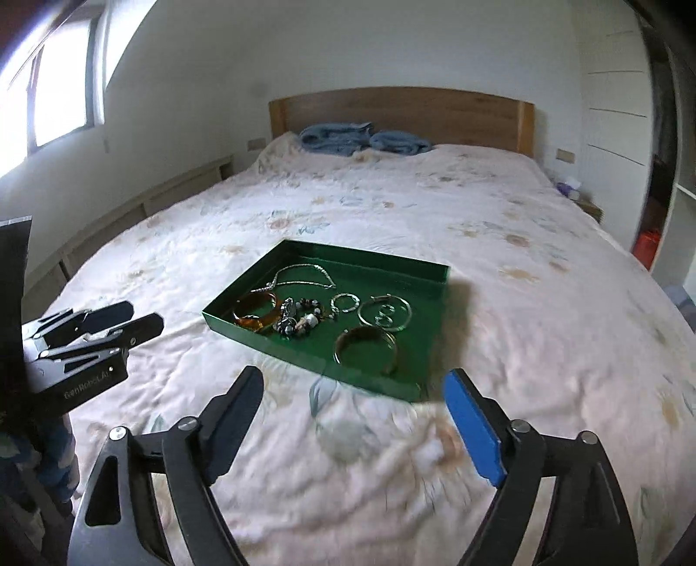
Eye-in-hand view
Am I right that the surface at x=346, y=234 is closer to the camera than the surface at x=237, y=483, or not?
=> no
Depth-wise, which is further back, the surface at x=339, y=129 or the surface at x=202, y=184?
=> the surface at x=202, y=184
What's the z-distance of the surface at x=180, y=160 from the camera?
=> 1.38 m
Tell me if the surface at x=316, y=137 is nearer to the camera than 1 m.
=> no
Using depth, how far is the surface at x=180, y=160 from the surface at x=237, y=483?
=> 1.96 m
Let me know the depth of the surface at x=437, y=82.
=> 1.27 m
